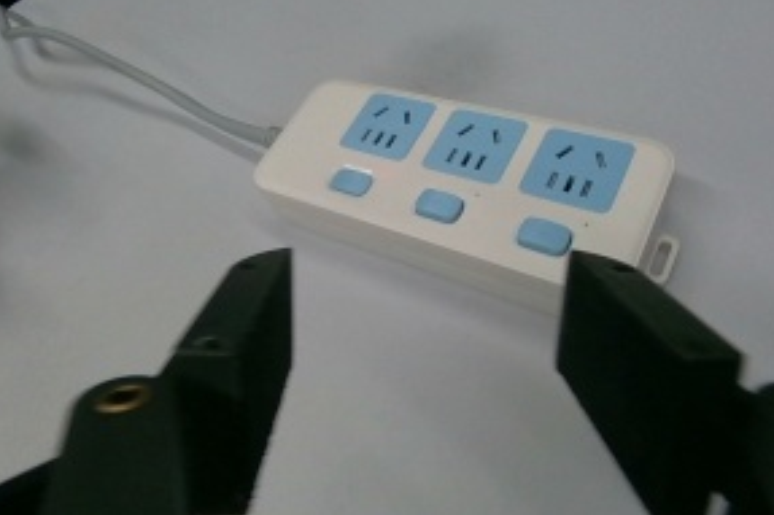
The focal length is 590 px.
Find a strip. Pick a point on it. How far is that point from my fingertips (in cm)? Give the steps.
Where the fingertips would meet: at (414, 282), depth ≈ 11.2 cm
Strip: at (465, 190), depth ≈ 22.9 cm
Ahead = object depth − fingertip depth = 22.9 − 11.2 = 11.7 cm
Right of the fingertips ≈ 2.9 cm
Down from the fingertips ≈ -2.9 cm
Total distance = √(ahead² + right² + down²) = √(11.7² + 2.9² + (-2.9)²) = 12.4 cm
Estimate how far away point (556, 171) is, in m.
0.222
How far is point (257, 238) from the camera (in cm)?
28.4
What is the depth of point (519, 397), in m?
0.208
